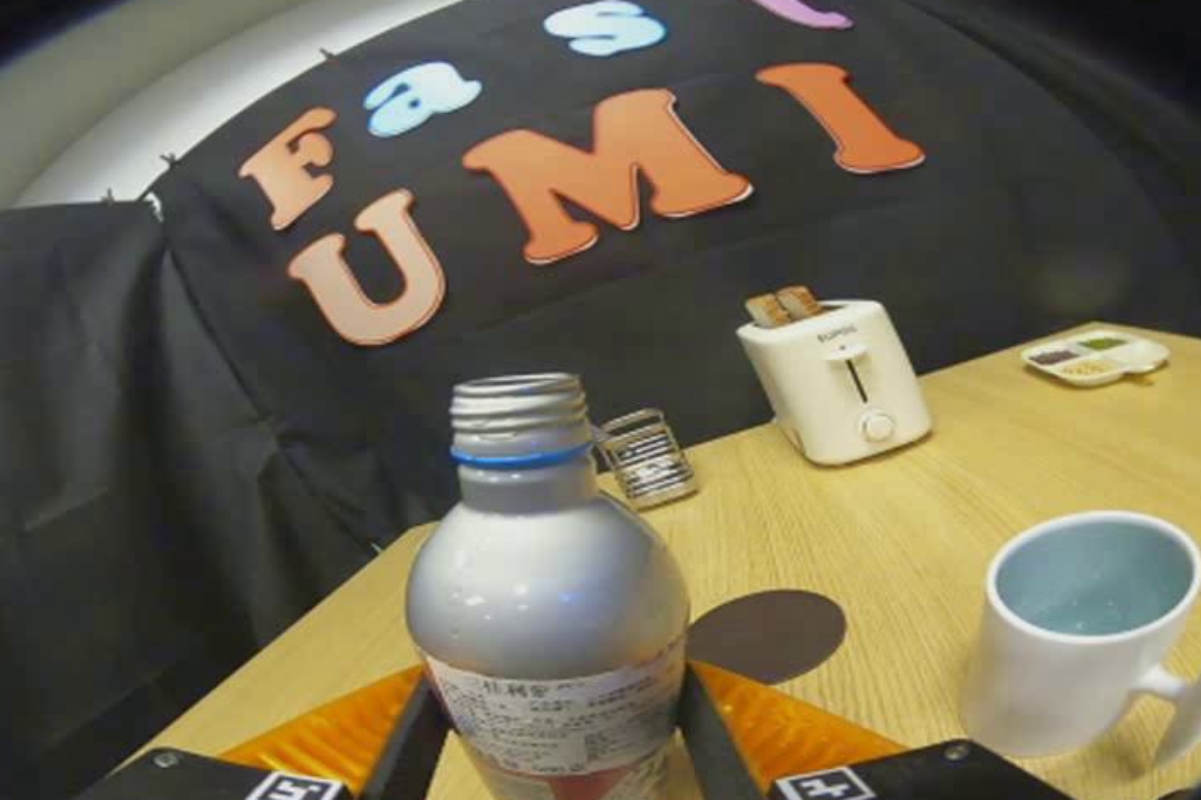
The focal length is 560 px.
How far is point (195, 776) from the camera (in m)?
0.068
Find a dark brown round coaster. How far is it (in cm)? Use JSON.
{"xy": [765, 635], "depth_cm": 26.5}
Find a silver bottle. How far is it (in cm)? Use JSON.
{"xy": [548, 609], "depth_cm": 10.0}
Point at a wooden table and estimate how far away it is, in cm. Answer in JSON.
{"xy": [906, 526], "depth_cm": 29.5}
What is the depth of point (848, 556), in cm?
29.8
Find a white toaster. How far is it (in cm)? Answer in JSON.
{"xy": [836, 379], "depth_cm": 40.7}
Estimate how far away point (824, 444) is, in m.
0.421
